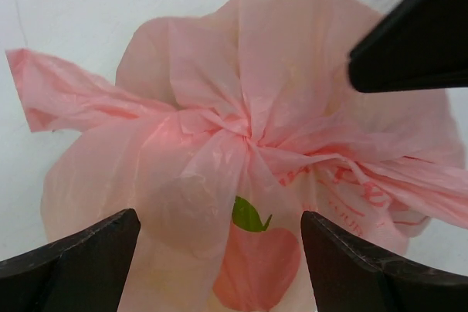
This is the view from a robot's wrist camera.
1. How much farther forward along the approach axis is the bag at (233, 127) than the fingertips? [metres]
I'd say 0.04 m.
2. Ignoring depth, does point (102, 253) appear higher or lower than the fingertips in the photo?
In the photo, point (102, 253) appears lower than the fingertips.
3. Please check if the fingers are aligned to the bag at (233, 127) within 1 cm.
No.
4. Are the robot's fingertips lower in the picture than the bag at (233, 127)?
Yes.
